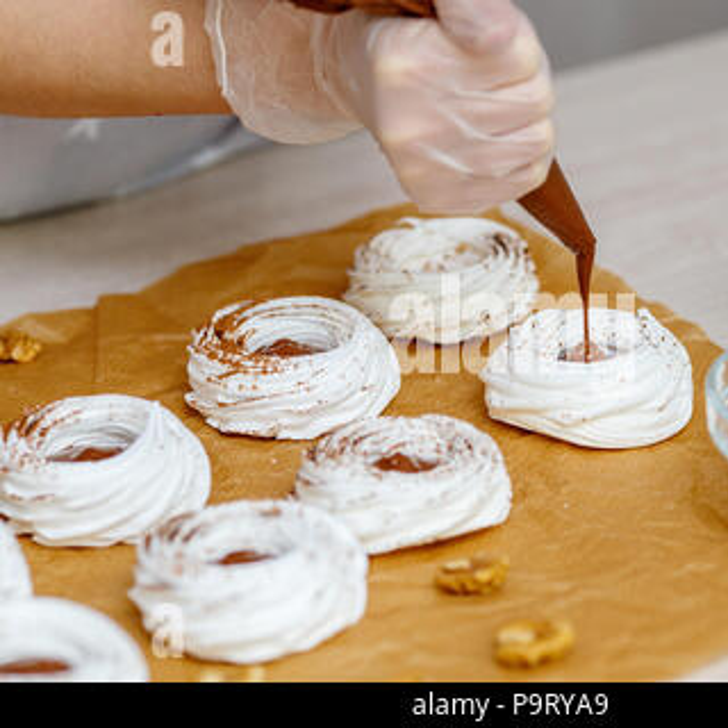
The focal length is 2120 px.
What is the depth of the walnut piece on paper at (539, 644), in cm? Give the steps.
Endpoints: (492, 646), (574, 641)
Physical size ≈ 2.7 cm
Apparent size = √((574 - 492)² + (646 - 641)²) = 82 px
Depth = focal length × physical size / apparent size = 2120 × 2.7 / 82 = 69.8 cm
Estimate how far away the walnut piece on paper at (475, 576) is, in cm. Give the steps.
Endpoints: (434, 578), (507, 574)
Physical size ≈ 2.5 cm
Apparent size = √((507 - 434)² + (578 - 574)²) = 73 px
Depth = focal length × physical size / apparent size = 2120 × 2.5 / 73 = 72.6 cm
